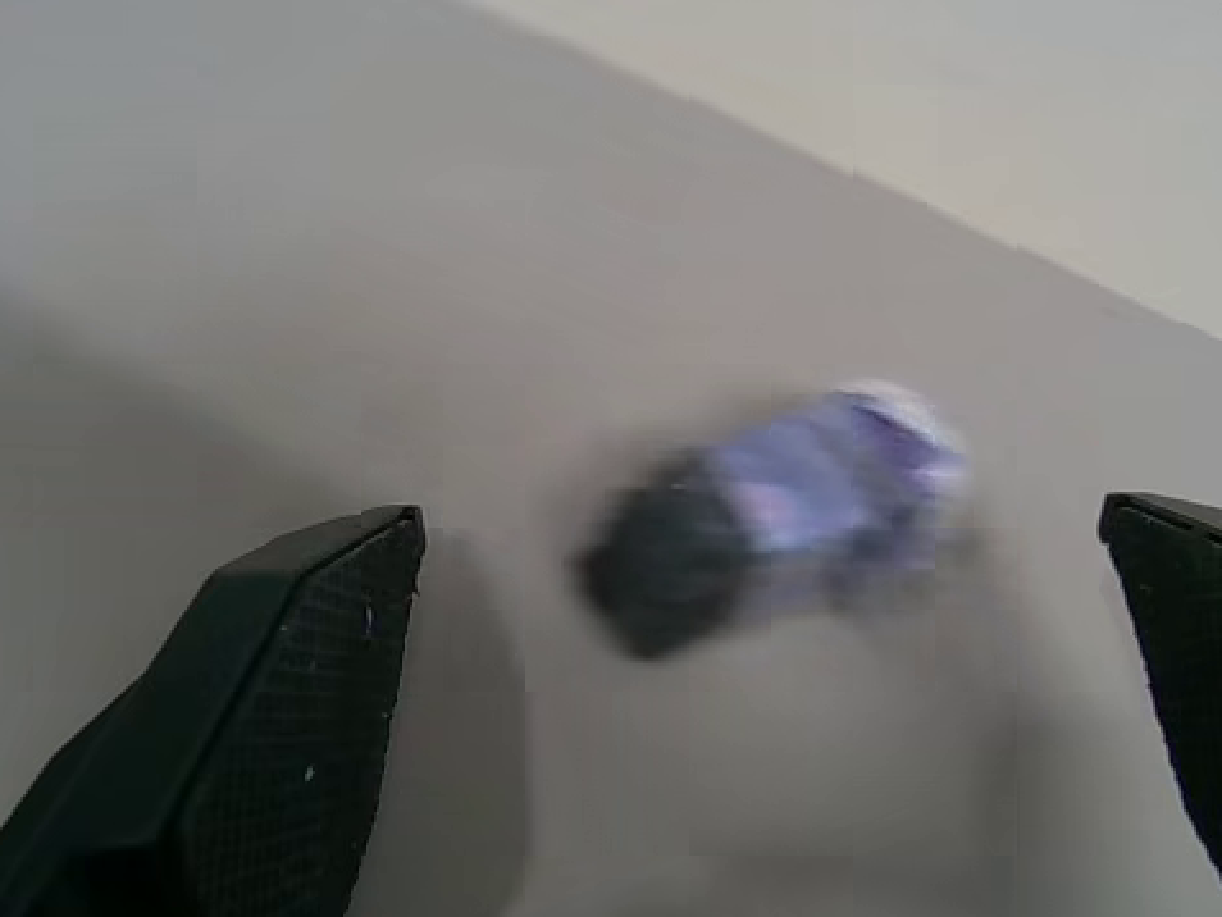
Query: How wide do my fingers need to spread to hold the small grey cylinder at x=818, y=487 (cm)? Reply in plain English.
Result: 1.9 centimetres, roughly.
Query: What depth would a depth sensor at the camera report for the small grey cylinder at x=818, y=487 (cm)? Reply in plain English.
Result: Roughly 9.9 centimetres from the viewpoint.
